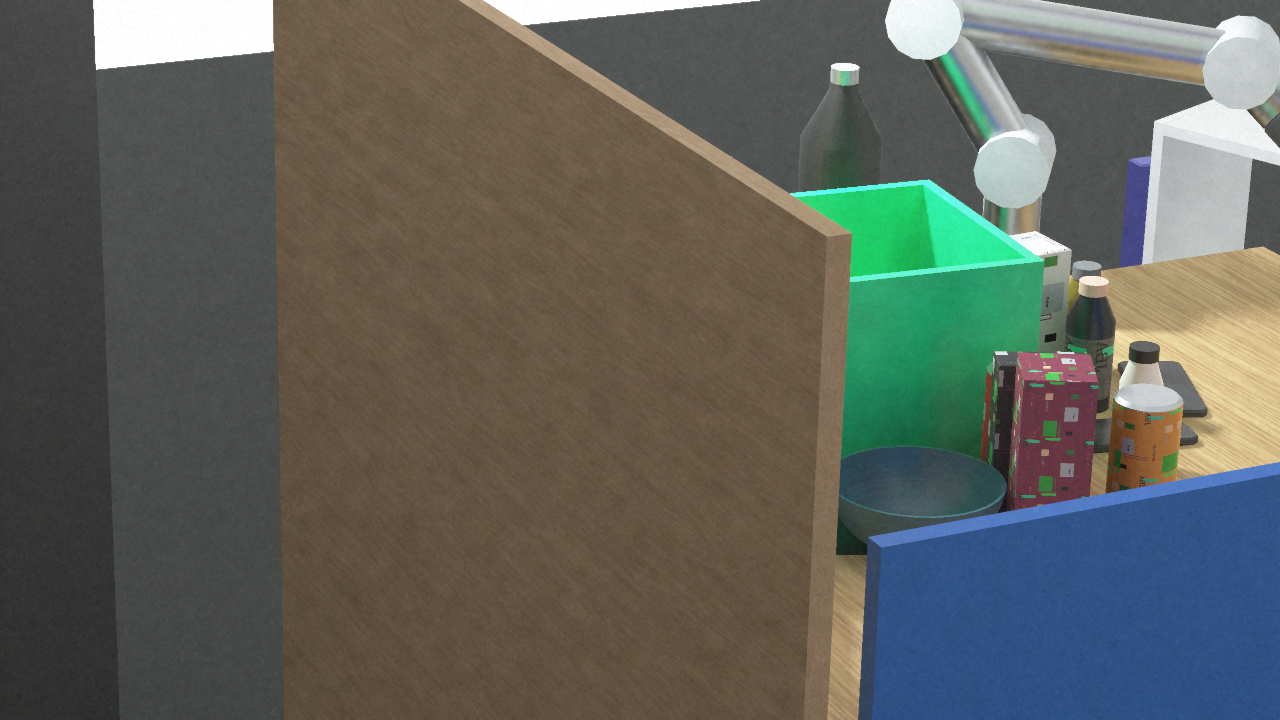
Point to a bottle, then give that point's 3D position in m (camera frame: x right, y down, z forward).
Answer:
[1093,332], at (0.465, -0.028, 3.380)

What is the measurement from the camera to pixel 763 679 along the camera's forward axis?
8.096 ft

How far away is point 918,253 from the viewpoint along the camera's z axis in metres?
3.43

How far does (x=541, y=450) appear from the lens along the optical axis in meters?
2.80

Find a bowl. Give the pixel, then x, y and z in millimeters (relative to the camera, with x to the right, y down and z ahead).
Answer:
(914, 489), at (262, 124, 3152)

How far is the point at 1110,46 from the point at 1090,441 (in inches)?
27.18

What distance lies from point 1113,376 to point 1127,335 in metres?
0.13

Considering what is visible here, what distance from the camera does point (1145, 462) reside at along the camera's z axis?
312.8 centimetres

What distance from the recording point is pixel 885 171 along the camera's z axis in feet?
23.19

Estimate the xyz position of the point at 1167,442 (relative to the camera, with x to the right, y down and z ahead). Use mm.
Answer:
(500, 78, 3126)

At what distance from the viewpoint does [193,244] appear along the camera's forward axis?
21.406ft

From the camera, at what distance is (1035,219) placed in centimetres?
362.0

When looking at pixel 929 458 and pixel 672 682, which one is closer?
pixel 672 682

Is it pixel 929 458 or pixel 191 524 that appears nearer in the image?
pixel 929 458

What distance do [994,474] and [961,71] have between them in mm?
621

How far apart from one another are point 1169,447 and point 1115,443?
0.168 feet

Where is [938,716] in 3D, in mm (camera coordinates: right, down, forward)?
(224, 267, 2471)

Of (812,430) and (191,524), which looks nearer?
(812,430)

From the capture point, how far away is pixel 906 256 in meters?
3.42
